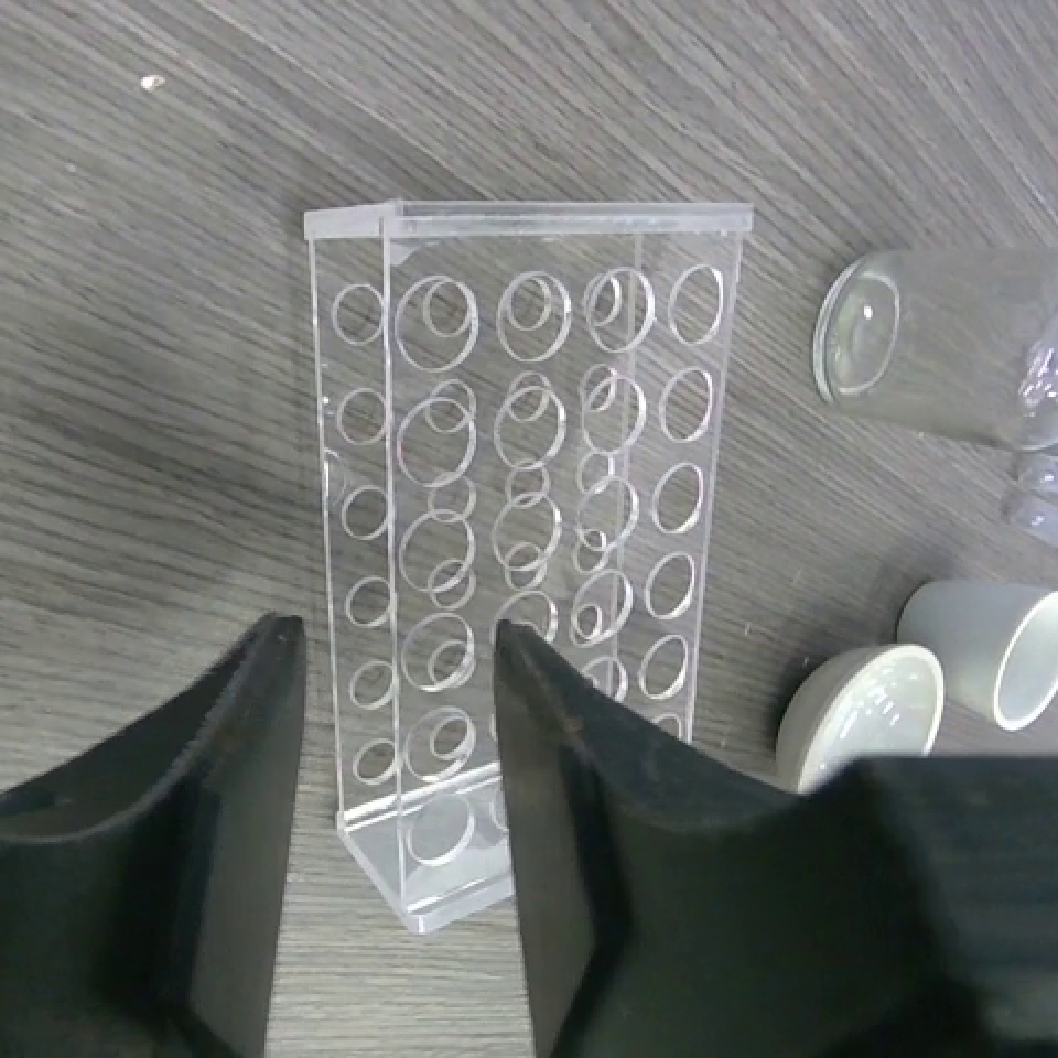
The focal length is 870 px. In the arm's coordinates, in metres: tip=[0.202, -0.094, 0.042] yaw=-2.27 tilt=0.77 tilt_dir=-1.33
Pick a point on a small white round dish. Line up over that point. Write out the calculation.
Small white round dish: at (871, 704)
Going straight down, the gripper lands at: (321, 587)
Gap right in the picture ≈ 0.174 m
Gap up in the picture ≈ -0.062 m
Picture right, in the arm's axes = (cos(yaw), sin(yaw)) = (cos(-2.27), sin(-2.27)) = (-0.644, -0.765)
Picture up, in the arm's axes = (-sin(yaw), cos(yaw)) = (0.765, -0.644)
Move = gap right × picture right + gap up × picture up = 0.174 × (-0.644, -0.765) + (-0.062) × (0.765, -0.644) = (-0.159, -0.093) m
Goal = tip + move = (0.202, -0.094) + (-0.159, -0.093) = (0.043, -0.187) m
Distance to move = √((-0.159)² + (-0.093)²) = 0.184 m
Lined up before the move (within 0.02 m)? 0.184 ≥ 0.02, so no
